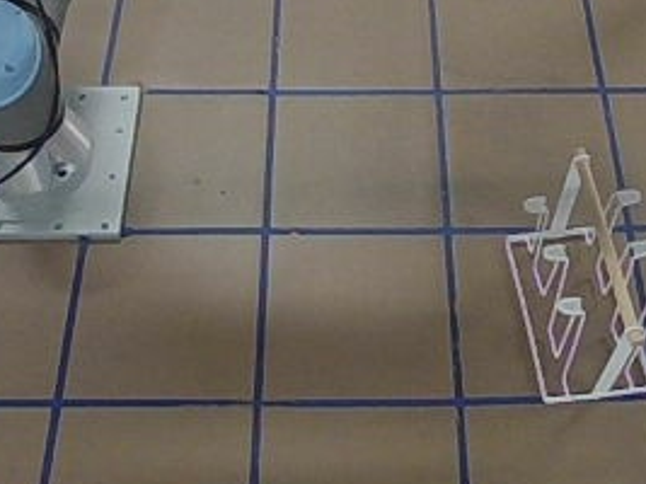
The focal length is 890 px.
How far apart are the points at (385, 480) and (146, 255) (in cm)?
42.7
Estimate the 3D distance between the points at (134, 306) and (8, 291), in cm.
16.4
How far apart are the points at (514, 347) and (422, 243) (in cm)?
18.3
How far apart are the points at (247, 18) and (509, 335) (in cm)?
64.4
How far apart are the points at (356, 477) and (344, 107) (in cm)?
54.0
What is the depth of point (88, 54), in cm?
134.0
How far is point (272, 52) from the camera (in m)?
1.341
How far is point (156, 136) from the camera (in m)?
1.260
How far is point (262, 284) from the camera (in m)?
1.141
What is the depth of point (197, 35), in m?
1.353
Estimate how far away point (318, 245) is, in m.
1.171
